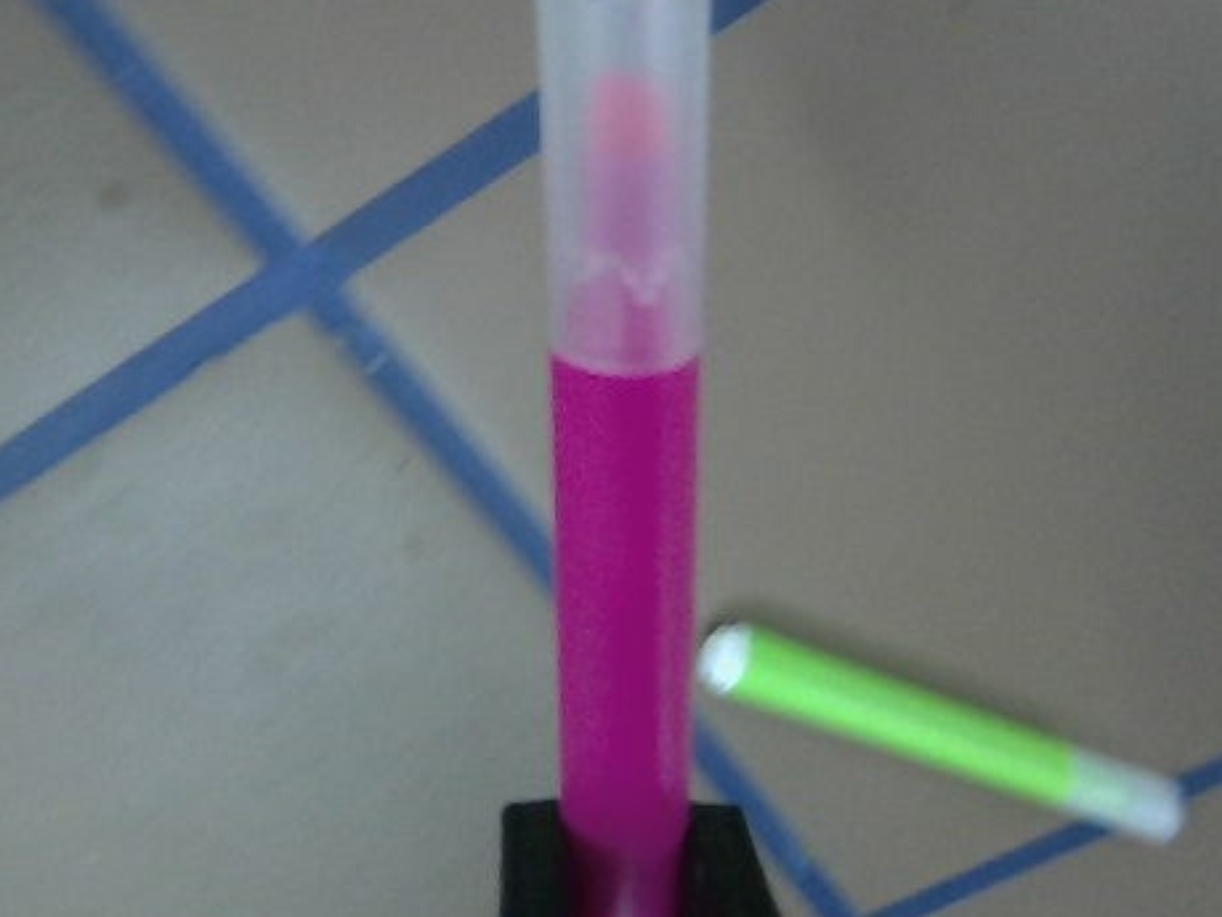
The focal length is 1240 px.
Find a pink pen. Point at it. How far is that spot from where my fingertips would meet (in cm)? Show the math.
Where the fingertips would meet: pixel (622, 883), depth ≈ 16.0 cm
Pink pen: pixel (622, 33), depth ≈ 10.7 cm
Ahead = object depth - fingertip depth = 10.7 - 16.0 = -5.3 cm
Right of the fingertips ≈ -0.4 cm
Down from the fingertips ≈ -9.3 cm
Distance = sqrt(ahead^2 + right^2 + down^2) = sqrt((-5.3)^2 + (-0.4)^2 + (-9.3)^2) = 10.7 cm
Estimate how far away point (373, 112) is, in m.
0.225
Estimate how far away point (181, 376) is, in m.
0.250
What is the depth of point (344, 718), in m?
0.296
